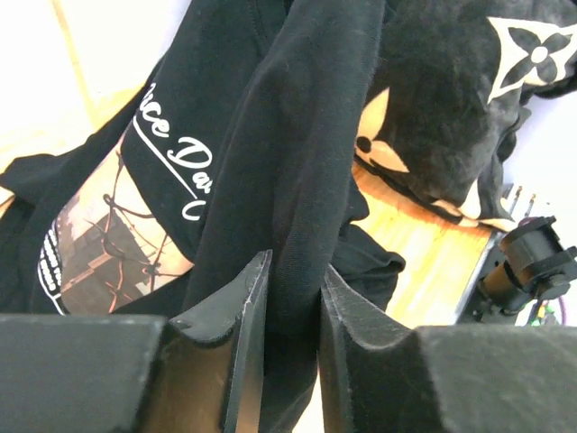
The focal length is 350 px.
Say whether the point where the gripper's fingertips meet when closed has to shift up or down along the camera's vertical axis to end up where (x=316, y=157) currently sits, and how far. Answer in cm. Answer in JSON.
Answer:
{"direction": "up", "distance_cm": 4.0}

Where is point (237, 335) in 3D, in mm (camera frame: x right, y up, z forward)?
(-11, -22, 66)

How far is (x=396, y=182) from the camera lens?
2.065 feet

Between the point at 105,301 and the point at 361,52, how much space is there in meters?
0.256

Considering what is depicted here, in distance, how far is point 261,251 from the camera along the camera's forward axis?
0.158m

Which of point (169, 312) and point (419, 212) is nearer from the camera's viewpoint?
point (169, 312)

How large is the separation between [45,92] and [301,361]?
695 mm

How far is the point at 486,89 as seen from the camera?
0.469 metres

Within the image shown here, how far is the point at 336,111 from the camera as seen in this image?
12.0 cm

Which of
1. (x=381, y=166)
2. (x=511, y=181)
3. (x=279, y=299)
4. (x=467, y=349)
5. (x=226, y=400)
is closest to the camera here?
(x=467, y=349)

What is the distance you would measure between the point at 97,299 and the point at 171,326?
0.279 meters

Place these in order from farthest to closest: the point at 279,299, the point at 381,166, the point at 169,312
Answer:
the point at 381,166
the point at 169,312
the point at 279,299

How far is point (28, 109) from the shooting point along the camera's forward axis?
0.585 m

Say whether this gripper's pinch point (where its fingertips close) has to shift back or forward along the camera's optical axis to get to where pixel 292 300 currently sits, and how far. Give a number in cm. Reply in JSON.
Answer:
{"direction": "back", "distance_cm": 3.4}

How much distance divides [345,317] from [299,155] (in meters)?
0.072

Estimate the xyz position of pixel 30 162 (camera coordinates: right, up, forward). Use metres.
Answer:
(-0.342, 0.074, 0.451)

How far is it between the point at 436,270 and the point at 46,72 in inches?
28.15

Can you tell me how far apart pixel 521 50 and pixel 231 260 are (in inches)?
19.50

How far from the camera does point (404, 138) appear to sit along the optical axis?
1.740 feet

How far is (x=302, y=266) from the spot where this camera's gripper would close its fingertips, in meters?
0.035

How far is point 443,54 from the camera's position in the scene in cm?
46.2

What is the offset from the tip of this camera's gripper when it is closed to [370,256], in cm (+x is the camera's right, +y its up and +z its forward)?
(6.9, -1.4, 16.2)

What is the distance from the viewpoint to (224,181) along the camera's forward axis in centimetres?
16.1

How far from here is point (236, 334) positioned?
67mm

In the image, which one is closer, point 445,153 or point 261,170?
point 261,170

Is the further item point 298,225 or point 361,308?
point 298,225

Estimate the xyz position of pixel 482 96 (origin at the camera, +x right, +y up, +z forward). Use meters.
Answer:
(0.255, 0.167, 0.471)
